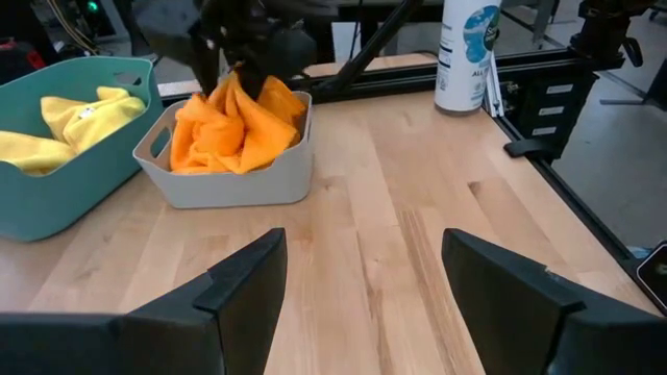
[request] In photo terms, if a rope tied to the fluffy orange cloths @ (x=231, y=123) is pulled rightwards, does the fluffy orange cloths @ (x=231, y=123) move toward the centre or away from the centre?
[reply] toward the centre
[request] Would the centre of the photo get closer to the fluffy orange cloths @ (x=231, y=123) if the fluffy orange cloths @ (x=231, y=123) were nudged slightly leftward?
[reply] no
